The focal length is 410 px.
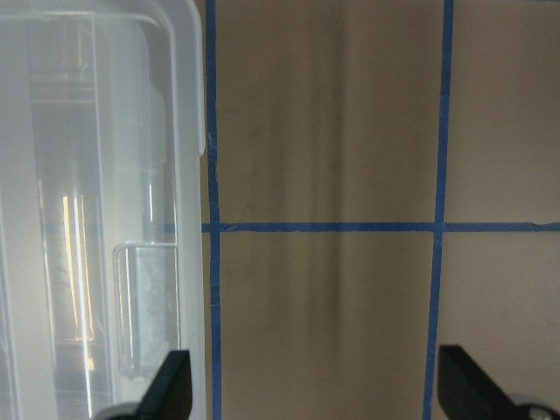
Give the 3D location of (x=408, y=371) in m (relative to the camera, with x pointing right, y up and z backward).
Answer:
(0.140, -0.179, -0.451)

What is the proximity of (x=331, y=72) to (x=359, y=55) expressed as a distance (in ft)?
0.10

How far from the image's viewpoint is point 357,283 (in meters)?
0.43

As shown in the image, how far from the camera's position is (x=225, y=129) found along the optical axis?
16.11 inches

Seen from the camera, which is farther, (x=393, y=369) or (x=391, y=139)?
(x=393, y=369)

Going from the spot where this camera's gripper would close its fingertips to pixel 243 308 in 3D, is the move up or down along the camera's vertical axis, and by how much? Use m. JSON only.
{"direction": "down", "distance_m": 0.047}

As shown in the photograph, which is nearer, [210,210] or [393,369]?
[210,210]

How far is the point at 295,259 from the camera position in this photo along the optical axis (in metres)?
0.43

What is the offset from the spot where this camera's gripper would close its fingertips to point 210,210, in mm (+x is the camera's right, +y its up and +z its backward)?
(-85, 57, -259)

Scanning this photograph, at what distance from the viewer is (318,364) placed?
0.45 meters

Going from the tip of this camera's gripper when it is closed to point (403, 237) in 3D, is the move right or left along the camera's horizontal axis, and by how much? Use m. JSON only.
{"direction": "right", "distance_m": 0.117}

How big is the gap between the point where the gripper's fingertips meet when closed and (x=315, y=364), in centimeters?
30.8

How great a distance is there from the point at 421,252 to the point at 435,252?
0.60 inches

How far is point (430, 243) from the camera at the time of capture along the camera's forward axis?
1.419 ft

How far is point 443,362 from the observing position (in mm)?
141

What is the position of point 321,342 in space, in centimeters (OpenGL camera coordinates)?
(4.3, -14.4, -44.3)

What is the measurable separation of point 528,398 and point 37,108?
612 mm

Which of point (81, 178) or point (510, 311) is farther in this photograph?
point (510, 311)

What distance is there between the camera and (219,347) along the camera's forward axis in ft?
1.44

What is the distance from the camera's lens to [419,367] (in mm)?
451

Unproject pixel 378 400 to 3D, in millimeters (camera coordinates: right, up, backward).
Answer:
(108, -213, -454)

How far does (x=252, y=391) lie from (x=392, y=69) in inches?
14.62

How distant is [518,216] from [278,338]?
0.942 ft

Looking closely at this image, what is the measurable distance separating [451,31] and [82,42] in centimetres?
36.2

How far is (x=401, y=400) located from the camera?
45.5 cm
